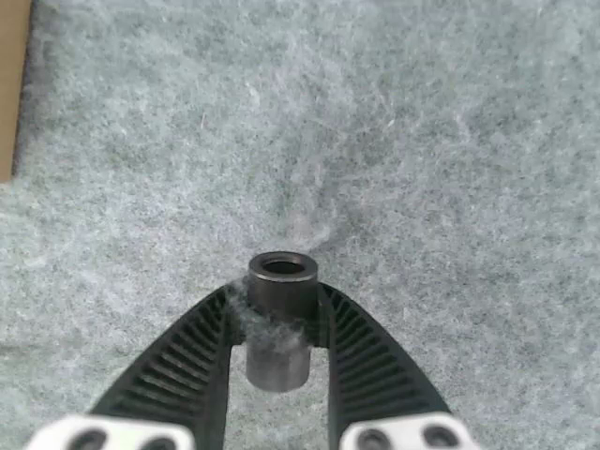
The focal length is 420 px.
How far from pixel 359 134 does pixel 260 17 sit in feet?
0.171

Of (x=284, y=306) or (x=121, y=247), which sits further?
(x=121, y=247)

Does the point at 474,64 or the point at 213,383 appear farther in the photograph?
the point at 474,64

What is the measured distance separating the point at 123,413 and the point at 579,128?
16.3 centimetres

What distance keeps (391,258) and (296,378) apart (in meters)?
0.060

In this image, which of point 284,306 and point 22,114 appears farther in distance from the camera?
point 22,114

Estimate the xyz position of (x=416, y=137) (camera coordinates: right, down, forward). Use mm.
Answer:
(38, -31, 150)

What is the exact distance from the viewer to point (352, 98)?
14.9 centimetres

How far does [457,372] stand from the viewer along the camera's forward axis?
0.165 metres

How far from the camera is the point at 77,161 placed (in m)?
0.153

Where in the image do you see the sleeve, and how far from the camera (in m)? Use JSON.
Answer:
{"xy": [282, 320], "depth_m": 0.114}

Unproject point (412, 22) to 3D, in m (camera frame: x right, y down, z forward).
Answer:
(0.035, -0.069, 0.144)

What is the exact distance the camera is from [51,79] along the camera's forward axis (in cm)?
14.8

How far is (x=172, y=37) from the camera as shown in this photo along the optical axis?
0.146 meters

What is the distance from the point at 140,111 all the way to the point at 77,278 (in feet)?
0.222

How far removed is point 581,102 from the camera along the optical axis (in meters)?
0.148

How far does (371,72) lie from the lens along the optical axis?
0.483 feet

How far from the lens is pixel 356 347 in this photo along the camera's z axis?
9.9 centimetres
